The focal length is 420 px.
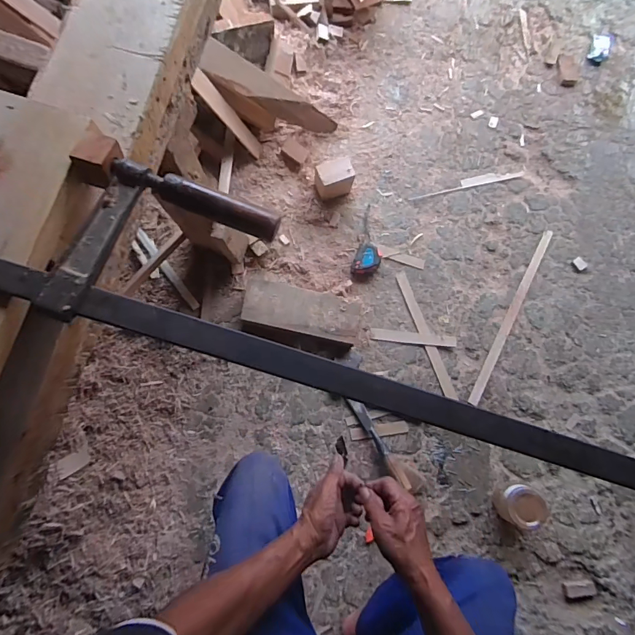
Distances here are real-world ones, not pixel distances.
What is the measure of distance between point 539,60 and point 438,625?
5.078 feet

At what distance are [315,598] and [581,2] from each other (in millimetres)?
1925

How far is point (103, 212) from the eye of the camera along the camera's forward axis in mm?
384

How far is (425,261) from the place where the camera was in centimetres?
119.9

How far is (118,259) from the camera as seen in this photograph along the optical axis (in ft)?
1.766

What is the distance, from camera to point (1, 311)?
1.185 feet

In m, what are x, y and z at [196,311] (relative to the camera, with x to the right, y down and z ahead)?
(-0.323, -0.016, 1.125)

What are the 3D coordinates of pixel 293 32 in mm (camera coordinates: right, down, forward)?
(-72, -863, 1270)

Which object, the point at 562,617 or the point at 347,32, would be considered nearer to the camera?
the point at 562,617

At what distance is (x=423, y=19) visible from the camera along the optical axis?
134.9cm

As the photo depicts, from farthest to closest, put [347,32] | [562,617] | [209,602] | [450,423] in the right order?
[347,32], [562,617], [209,602], [450,423]

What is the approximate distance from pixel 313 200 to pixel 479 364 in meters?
0.651

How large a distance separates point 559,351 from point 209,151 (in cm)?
111.4

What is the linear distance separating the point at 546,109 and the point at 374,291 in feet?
2.602

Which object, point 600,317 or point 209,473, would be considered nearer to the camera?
point 209,473

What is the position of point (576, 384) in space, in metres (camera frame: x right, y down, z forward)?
(0.699, 0.180, 1.135)

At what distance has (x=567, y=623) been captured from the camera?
3.345ft

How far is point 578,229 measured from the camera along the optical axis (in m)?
1.213

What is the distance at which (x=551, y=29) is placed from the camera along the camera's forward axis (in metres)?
1.338

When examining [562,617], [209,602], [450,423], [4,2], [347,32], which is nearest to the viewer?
[450,423]

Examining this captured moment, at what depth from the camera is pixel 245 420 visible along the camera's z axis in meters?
1.103

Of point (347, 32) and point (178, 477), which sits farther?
point (347, 32)

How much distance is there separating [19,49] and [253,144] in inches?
25.28
